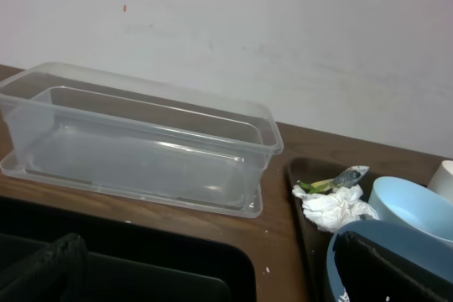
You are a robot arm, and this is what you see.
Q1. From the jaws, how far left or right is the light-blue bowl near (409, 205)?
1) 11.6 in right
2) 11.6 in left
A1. 1

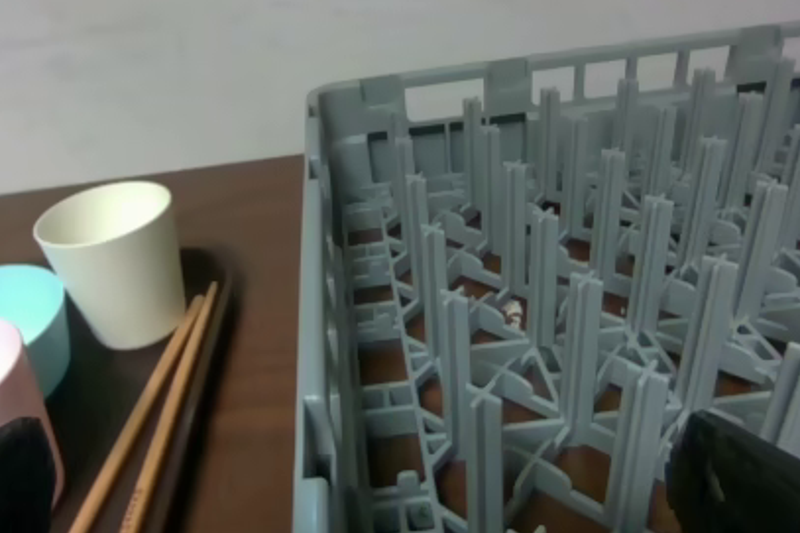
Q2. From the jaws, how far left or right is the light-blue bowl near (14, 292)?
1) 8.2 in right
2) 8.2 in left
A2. 2

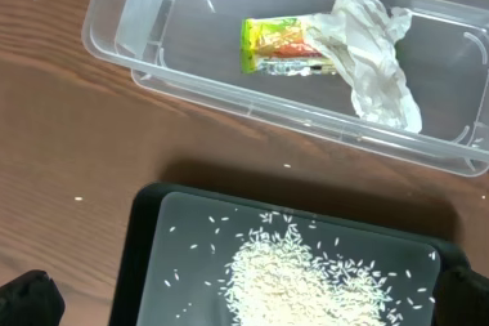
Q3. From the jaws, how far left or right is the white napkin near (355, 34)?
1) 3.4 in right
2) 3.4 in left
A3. 1

